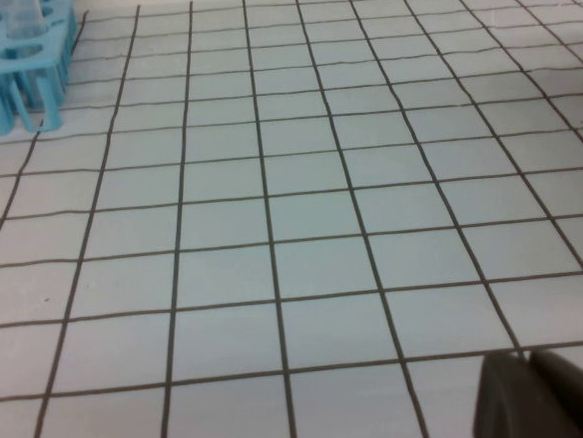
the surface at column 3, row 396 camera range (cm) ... 24
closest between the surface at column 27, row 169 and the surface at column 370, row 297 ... surface at column 370, row 297
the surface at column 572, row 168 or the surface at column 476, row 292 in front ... surface at column 476, row 292
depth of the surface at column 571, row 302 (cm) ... 28
